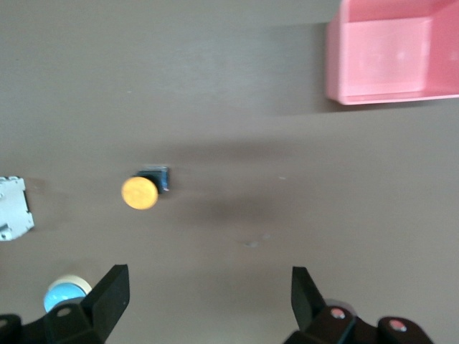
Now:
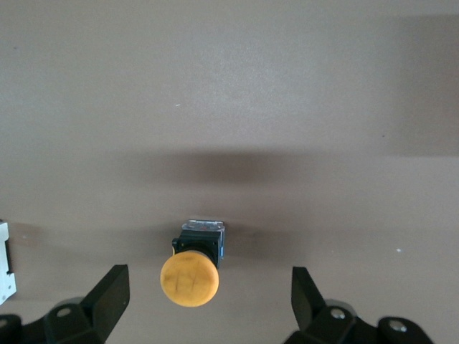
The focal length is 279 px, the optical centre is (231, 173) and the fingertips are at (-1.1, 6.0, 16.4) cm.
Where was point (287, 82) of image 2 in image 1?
[197, 73]
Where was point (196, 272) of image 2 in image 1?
[142, 188]
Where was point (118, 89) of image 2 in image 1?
[89, 83]
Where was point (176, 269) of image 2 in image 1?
[130, 187]
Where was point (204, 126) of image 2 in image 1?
[148, 104]
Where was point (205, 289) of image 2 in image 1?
[150, 198]
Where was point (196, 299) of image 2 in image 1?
[144, 204]
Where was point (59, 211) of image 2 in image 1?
[57, 168]
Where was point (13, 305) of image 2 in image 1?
[33, 235]
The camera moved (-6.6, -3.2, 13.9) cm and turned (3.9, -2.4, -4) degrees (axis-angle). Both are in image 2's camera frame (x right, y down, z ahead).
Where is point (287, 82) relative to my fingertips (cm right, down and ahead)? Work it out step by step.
Match in image 1: (197, 73)
Lens distortion: small
Without the rotation = (197, 73) rotated by (-3.9, 2.4, 4) degrees = (216, 93)
Shift in x = 216 - 287 = -71 px
Pixels from centre = 216 - 231 = -15 px
Depth = (focal length * move right - pixels from centre * move ahead) / shift = (279 * (-6.6) - (-15) * 13.9) / (-71) = (-1841.4 - (-208.5)) / (-71) = -1632.9 / (-71) = 23.0 cm
Right of the camera = (x - centre x) * depth / focal length = (287 - 231) * 23.0 / 279 = 4.6 cm
Down from the camera = (y - centre y) * depth / focal length = (82 - 173) * 23.0 / 279 = -7.5 cm
Offset = (right, down, depth) - fingertips = (4.6, -7.5, 23.0) - (-1.1, 6.0, 16.4) = (5.7, -13.5, 6.6) cm
Would closing now pinch that exact spot? no
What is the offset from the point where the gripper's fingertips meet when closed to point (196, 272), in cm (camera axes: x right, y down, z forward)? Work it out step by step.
Match in image 1: (142, 188)
Lens distortion: small
Without the rotation = (142, 188) rotated by (-3.9, 2.4, 4) degrees = (153, 201)
Shift in y = 201 - 272 = -71 px
Pixels from centre = 201 - 173 = 28 px
Depth = (focal length * move down - pixels from centre * move ahead) / shift = (279 * (-3.2) - 28 * 13.9) / (-71) = (-892.8 - 389.2) / (-71) = -1282 / (-71) = 18.1 cm
Right of the camera = (x - centre x) * depth / focal length = (196 - 231) * 18.1 / 279 = -2.3 cm
Down from the camera = (y - centre y) * depth / focal length = (272 - 173) * 18.1 / 279 = 6.4 cm
Offset = (right, down, depth) - fingertips = (-2.3, 6.4, 18.1) - (-1.1, 6.0, 16.4) = (-1.2, 0.4, 1.7) cm
Would closing now pinch that exact spot? no
